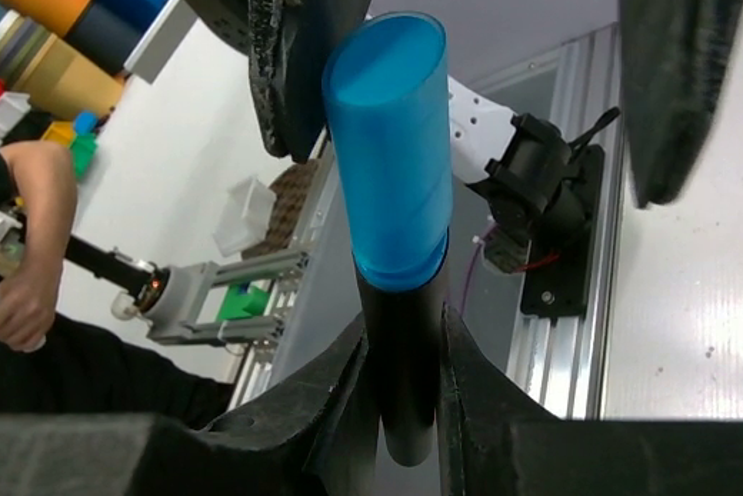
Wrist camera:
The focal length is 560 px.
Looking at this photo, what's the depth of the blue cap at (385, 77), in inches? Close to 2.9 in.
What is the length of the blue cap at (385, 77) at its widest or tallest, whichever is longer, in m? About 0.046 m.
